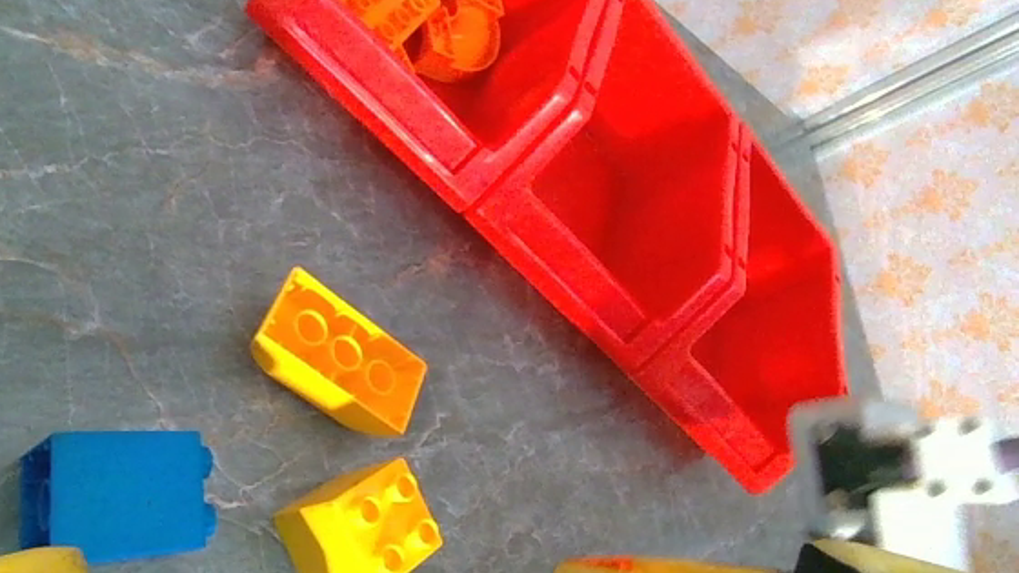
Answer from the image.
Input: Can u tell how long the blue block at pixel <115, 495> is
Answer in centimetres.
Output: ~4.8cm.
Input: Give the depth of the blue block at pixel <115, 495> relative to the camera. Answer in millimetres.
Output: ~178mm.
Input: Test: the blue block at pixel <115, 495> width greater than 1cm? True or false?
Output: True.
